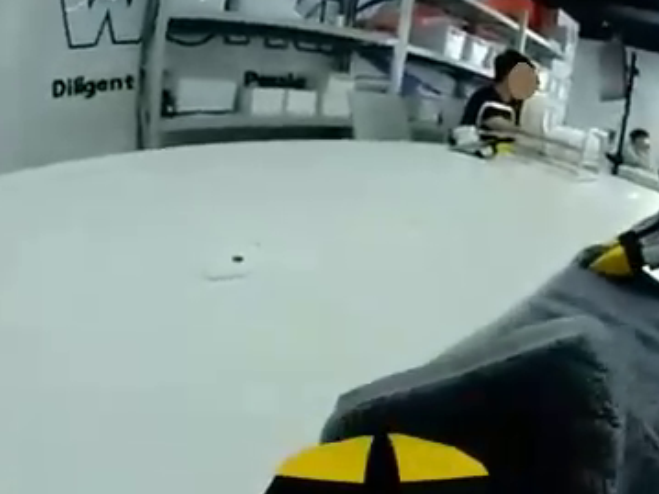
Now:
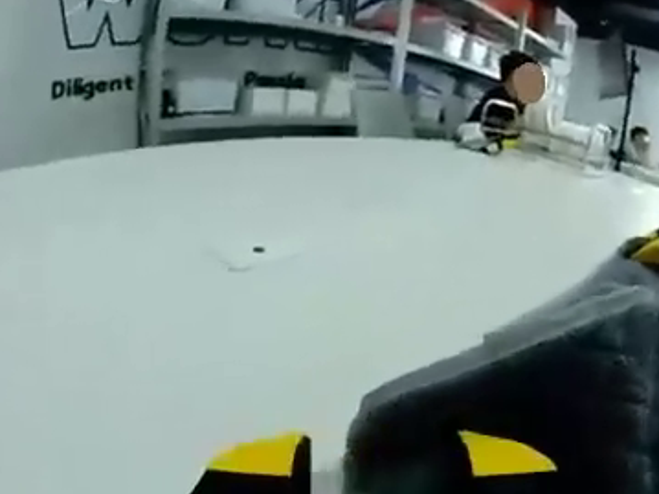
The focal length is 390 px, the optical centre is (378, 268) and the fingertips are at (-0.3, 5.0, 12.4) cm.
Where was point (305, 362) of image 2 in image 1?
[284, 369]
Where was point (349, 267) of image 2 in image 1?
[331, 275]
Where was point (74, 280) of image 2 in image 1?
[71, 287]
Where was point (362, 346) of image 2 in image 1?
[338, 353]
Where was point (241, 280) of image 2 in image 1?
[228, 287]
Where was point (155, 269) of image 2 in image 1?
[147, 276]
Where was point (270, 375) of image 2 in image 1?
[252, 382]
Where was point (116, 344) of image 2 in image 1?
[111, 351]
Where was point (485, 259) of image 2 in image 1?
[464, 269]
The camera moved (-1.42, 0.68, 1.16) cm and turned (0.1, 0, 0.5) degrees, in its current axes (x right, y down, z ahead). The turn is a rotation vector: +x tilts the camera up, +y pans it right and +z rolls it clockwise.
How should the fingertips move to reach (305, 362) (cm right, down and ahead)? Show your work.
Same point in image 1: (284, 369)
Lens distortion: too large to triangulate
Estimated depth ≈ 18.1 cm
Right of the camera ≈ -3.5 cm
Down from the camera ≈ 4.5 cm
From the fingertips = (right, down, depth) - fingertips = (-3.5, 4.5, 18.1) - (-0.3, 5.0, 12.4) = (-3.2, -0.5, 5.7) cm
Would closing now pinch that exact spot? no
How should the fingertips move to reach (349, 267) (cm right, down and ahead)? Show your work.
Same point in image 1: (331, 275)
Lens distortion: small
Corrected for the turn = (331, 275) rotated by (-0.1, 0, -0.5) degrees = (331, 276)
Shift in x = 331 - 349 = -18 px
Pixels from centre = 331 - 378 = -47 px
Depth = (focal length * move right - pixels from centre * move ahead) / shift = (390 * (-1.42) - (-47) * 1.16) / (-18) = (-553.8 - (-54.52)) / (-18) = -499.28 / (-18) = 27.7 cm
Right of the camera = (x - centre x) * depth / focal length = (349 - 378) * 27.7 / 390 = -2.1 cm
Down from the camera = (y - centre y) * depth / focal length = (267 - 268) * 27.7 / 390 = -0.1 cm
From the fingertips = (right, down, depth) - fingertips = (-2.1, -0.1, 27.7) - (-0.3, 5.0, 12.4) = (-1.8, -5.1, 15.3) cm
Would closing now pinch that exact spot? no
